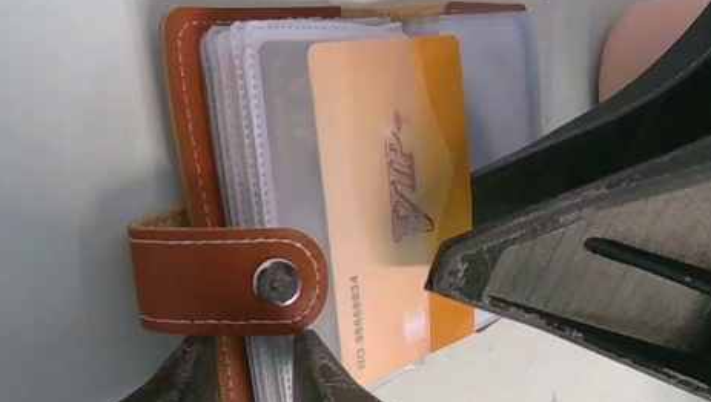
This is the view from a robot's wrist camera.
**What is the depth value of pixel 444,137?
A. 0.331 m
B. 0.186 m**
B.

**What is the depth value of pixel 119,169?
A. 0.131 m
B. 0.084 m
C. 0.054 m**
A.

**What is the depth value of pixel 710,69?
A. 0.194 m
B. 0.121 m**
A.

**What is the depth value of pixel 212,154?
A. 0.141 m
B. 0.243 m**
A.

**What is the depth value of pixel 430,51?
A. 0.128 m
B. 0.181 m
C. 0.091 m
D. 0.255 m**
B.

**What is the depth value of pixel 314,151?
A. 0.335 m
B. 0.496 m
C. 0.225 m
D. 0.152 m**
D.

